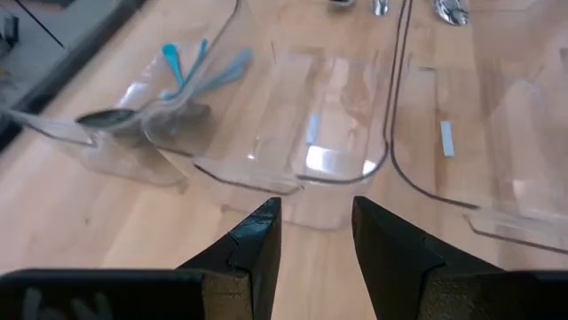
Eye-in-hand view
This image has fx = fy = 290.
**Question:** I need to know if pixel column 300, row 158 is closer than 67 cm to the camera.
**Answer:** Yep

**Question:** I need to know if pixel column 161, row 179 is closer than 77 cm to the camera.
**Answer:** Yep

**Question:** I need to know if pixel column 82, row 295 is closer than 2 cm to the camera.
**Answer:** Nope

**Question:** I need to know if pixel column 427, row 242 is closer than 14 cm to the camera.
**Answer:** Yep

